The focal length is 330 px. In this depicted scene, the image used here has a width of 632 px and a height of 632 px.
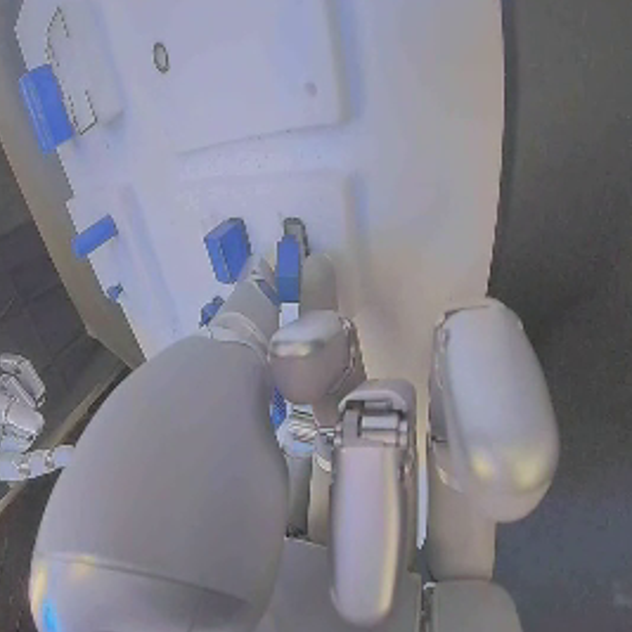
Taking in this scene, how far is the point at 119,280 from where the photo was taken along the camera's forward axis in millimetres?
280

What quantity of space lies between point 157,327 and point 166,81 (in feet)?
0.742

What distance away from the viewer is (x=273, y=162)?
5.17 inches

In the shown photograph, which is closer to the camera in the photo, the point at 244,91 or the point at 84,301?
the point at 244,91

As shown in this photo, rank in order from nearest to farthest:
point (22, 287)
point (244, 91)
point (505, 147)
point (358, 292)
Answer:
1. point (505, 147)
2. point (244, 91)
3. point (358, 292)
4. point (22, 287)

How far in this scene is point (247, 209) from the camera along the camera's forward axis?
0.147 metres

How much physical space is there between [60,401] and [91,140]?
4.083 ft

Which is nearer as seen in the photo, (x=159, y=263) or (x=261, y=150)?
(x=261, y=150)

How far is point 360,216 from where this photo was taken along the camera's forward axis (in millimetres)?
123

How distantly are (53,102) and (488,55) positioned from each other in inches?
11.26

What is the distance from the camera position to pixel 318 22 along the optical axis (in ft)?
0.287

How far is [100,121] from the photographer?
0.521 ft

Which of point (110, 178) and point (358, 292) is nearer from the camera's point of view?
point (358, 292)

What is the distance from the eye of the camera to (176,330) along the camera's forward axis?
0.918ft

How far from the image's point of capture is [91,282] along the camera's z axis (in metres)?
0.408

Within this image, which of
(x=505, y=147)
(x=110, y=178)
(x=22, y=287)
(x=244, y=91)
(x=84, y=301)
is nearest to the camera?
(x=505, y=147)

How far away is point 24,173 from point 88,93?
1.408 feet

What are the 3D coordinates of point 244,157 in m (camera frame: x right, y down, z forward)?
(-0.030, -0.058, 0.137)

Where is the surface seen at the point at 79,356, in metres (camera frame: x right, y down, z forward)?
(-0.993, 0.122, 1.112)

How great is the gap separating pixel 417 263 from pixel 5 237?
118.8 centimetres

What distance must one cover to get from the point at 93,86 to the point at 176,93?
0.244 feet

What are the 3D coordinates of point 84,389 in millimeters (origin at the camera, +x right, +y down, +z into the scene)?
(-1006, 247, 1146)

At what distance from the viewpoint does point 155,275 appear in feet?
0.780
